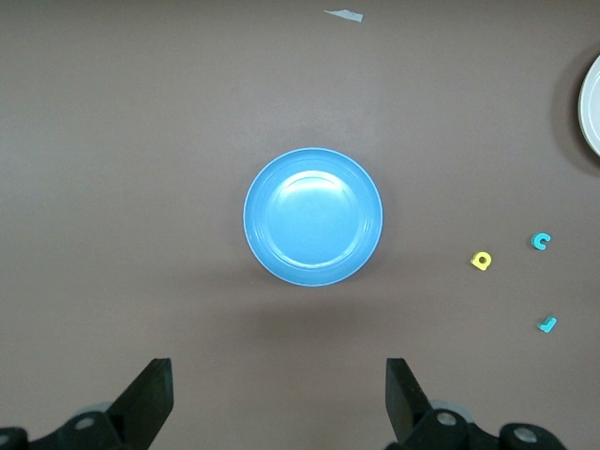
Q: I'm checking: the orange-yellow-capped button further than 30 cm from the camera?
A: Not found
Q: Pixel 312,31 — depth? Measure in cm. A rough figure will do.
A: About 51 cm
